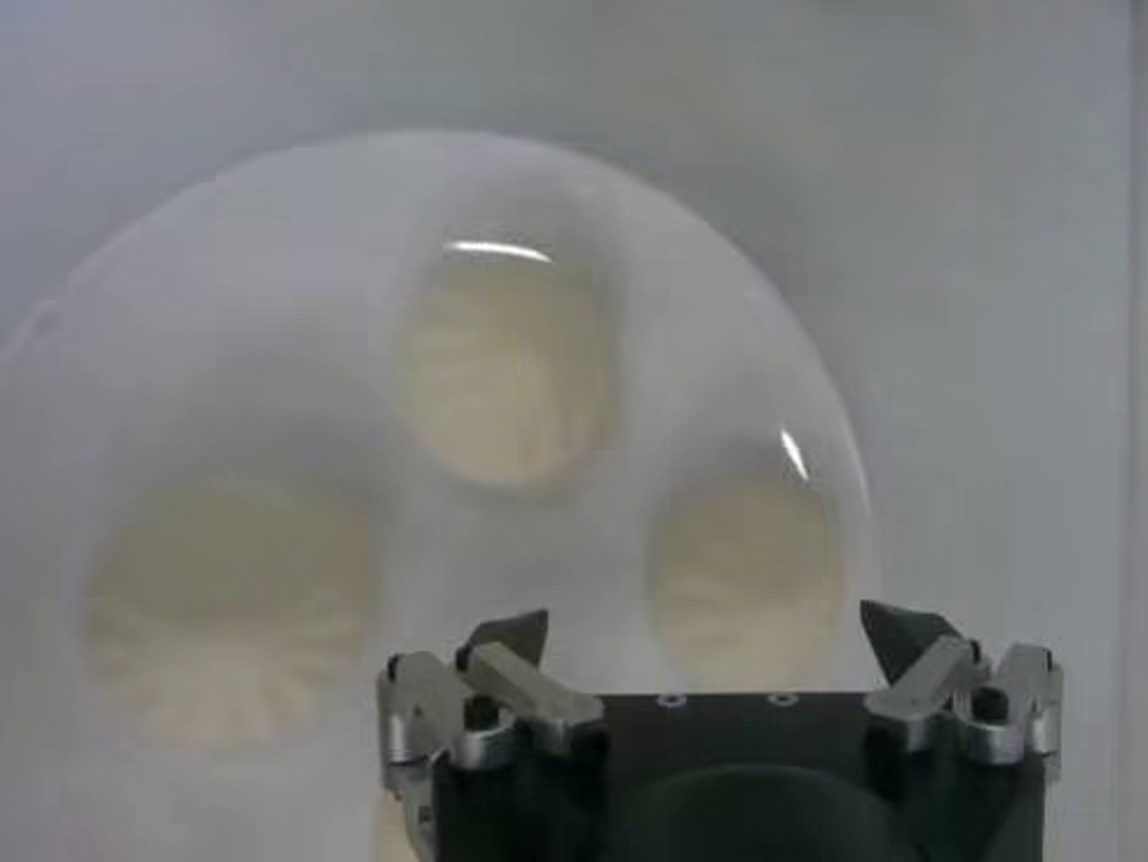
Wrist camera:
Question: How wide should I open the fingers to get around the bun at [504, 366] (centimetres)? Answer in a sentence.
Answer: To fit around the bun at [504, 366], the fingers should spread 8.1 centimetres.

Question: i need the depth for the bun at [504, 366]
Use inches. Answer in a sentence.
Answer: The bun at [504, 366] lies at roughly 11.5 inches from the camera.

